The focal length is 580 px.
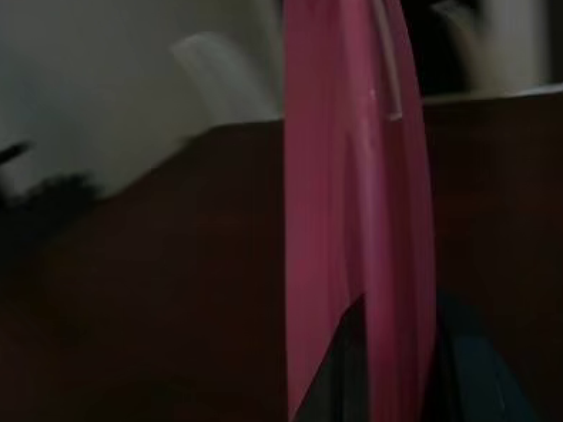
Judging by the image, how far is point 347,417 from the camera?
7.1cm

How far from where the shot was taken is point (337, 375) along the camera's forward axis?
7.8cm

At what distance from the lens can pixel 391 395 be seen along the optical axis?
7.0 centimetres

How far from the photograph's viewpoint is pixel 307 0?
0.166 m

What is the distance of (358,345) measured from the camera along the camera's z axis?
3.17 inches

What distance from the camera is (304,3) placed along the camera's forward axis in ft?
0.557

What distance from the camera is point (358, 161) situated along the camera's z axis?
71 millimetres

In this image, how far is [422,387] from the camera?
0.255 feet

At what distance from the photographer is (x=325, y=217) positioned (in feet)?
0.606

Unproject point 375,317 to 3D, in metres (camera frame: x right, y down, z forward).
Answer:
(0.012, 0.013, 0.071)
